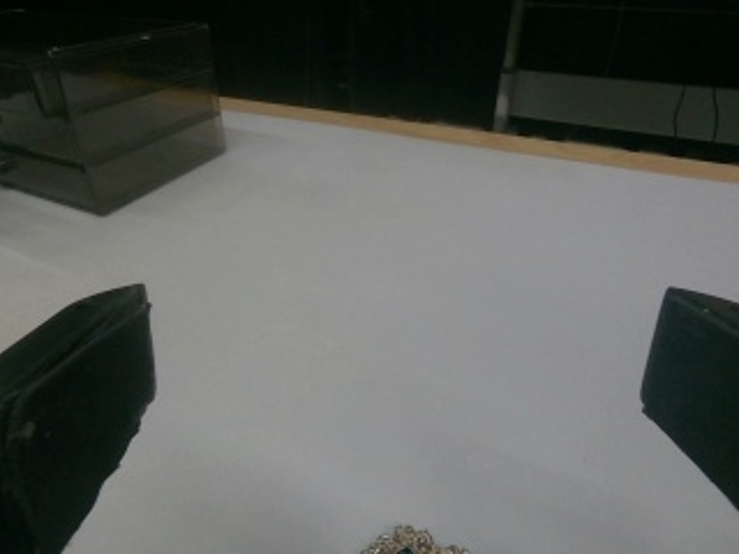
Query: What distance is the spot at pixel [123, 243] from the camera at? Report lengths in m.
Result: 0.305
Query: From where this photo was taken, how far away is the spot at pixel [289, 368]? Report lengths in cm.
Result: 22.1
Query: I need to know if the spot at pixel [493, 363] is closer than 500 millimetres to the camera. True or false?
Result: true
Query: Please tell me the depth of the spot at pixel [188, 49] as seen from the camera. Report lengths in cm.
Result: 36.0
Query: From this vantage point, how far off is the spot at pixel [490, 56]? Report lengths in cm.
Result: 171.5
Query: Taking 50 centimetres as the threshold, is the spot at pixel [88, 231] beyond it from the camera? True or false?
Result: false
